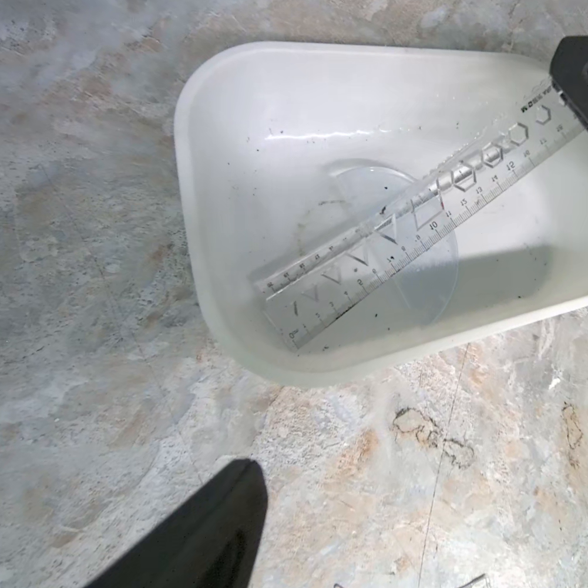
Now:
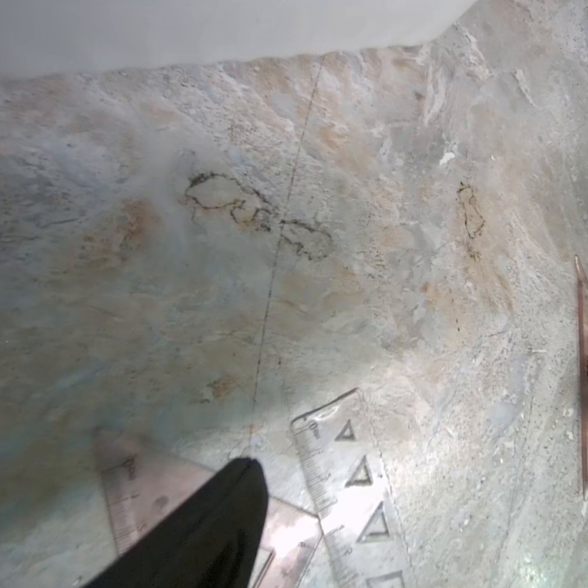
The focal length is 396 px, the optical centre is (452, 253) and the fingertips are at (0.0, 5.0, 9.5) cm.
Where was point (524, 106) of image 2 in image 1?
out of view
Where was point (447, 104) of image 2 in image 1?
[556, 340]
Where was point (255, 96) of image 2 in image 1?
[435, 352]
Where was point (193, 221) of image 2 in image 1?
[395, 442]
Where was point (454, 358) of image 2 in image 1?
[557, 554]
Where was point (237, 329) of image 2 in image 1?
[413, 520]
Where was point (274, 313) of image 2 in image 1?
[435, 509]
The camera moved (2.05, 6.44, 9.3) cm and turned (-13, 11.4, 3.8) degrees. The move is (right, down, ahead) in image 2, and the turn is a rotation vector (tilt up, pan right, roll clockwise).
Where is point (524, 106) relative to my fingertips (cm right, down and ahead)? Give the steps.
In image 1: out of view, so can't triangulate
Estimated depth ~ 24.7 cm
Right of the camera ~ 4.5 cm
Down from the camera ~ -8.6 cm
From the fingertips = (right, down, depth) - fingertips = (4.5, -8.6, 24.7) - (0.0, 5.0, 9.5) = (4.5, -13.6, 15.2) cm
Would closing now pinch that exact spot? no
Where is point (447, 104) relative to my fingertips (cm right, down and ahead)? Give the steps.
In image 1: (556, 340)
Lens distortion: small, but non-square pixels can throw off triangulation
Estimated depth ~ 21.6 cm
Right of the camera ~ -0.3 cm
Down from the camera ~ -7.6 cm
From the fingertips = (right, down, depth) - fingertips = (-0.3, -7.6, 21.6) - (0.0, 5.0, 9.5) = (-0.3, -12.6, 12.1) cm
Would closing now pinch that exact spot? no
